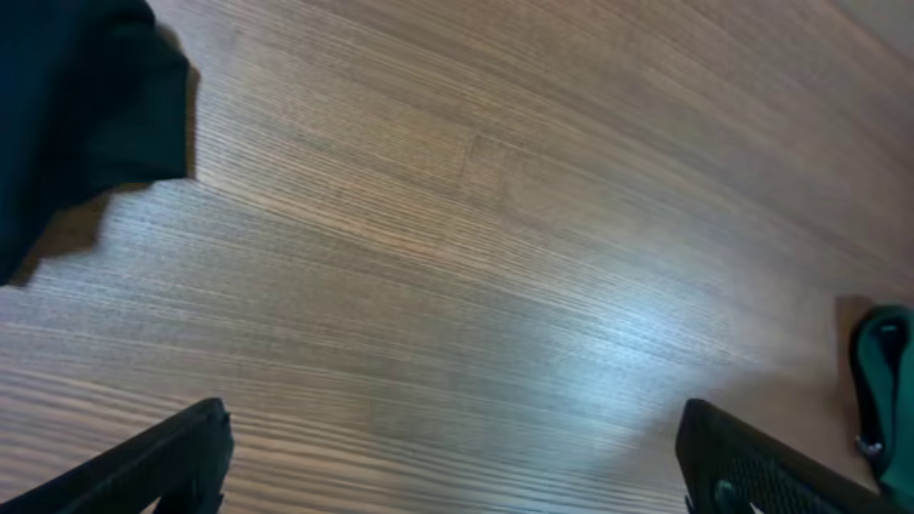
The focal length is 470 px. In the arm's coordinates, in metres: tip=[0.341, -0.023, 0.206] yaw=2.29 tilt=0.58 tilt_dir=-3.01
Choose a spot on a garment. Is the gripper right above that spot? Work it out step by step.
Garment: pixel (93, 70)
Where the gripper would land: (340, 313)
Gap right in the picture ≈ -0.121 m
Gap up in the picture ≈ 0.122 m
Picture right, in the arm's axes = (cos(yaw), sin(yaw)) = (cos(2.29), sin(2.29)) = (-0.659, 0.752)
Picture up, in the arm's axes = (-sin(yaw), cos(yaw)) = (-0.752, -0.659)
Move = gap right * picture right + gap up * picture up = -0.121 * (-0.659, 0.752) + 0.122 * (-0.752, -0.659) = (-0.012, -0.171) m
Goal = tip + move = (0.341, -0.023) + (-0.012, -0.171) = (0.329, -0.194) m
Distance to move = sqrt((-0.012)^2 + (-0.171)^2) = 0.171 m
Lined up (within 0.02 m)? 0.171 >= 0.02, so no
